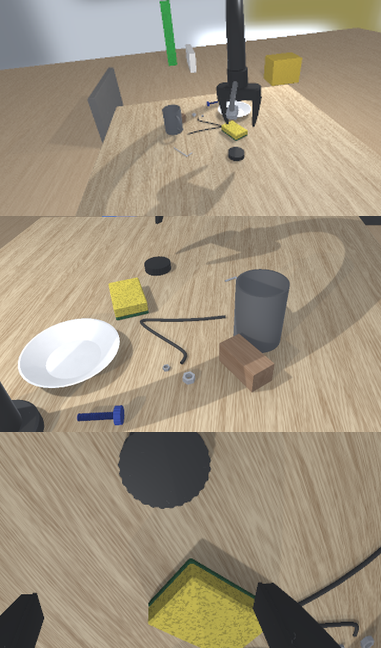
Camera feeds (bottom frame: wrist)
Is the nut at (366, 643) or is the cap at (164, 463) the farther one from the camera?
nut
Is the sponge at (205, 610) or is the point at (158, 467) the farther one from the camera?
sponge at (205, 610)
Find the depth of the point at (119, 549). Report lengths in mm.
238
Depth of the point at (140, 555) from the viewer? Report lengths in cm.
24.2
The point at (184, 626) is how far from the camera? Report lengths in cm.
25.0
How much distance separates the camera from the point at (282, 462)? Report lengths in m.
0.213
